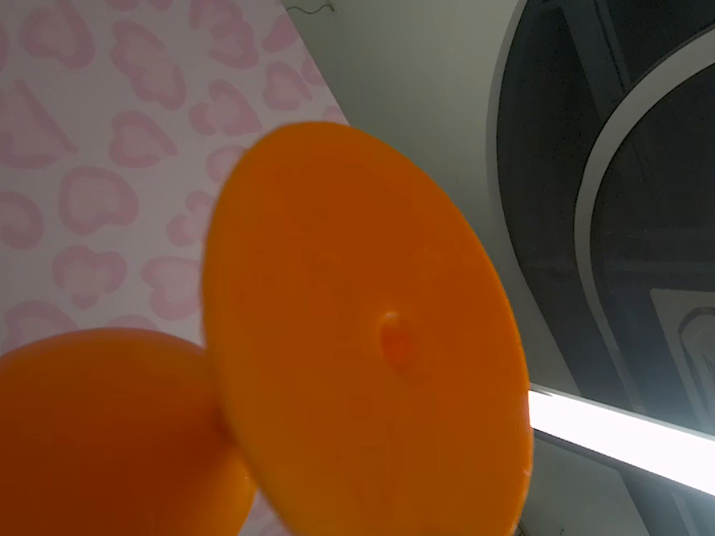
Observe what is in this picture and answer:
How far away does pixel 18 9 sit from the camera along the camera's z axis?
2.077 ft

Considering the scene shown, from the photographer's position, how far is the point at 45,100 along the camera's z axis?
25.37 inches

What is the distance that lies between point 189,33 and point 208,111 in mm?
82

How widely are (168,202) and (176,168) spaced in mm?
38

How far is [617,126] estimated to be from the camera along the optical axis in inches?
66.92

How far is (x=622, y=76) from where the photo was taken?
2.06 m

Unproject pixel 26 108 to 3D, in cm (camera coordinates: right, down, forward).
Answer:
(-31.0, -14.6, 63.9)

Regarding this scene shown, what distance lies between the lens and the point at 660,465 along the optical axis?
579 millimetres

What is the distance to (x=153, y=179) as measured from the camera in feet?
2.27

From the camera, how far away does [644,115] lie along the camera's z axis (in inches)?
64.20

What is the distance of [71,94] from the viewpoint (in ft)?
2.15

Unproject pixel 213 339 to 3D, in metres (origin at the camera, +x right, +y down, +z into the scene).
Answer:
(-0.019, 0.009, 0.082)

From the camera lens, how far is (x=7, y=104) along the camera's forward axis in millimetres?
632

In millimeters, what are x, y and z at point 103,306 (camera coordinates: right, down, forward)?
(-259, 40, 673)

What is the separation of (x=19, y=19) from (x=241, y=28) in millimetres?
209
